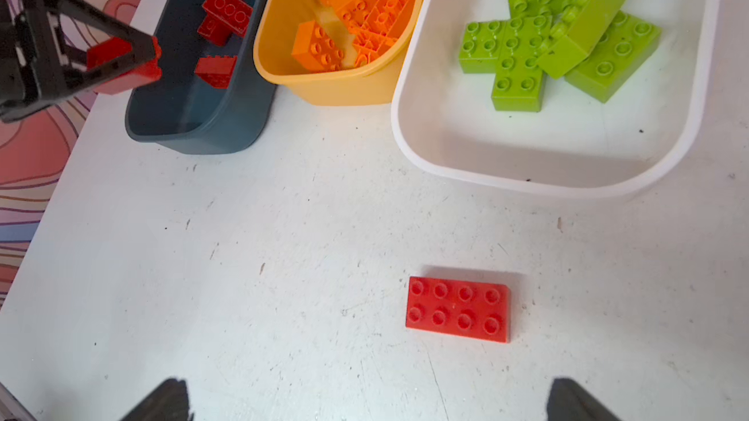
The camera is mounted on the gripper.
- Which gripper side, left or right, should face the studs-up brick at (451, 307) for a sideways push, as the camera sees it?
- Right.
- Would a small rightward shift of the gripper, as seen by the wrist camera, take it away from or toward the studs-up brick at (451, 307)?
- Toward.
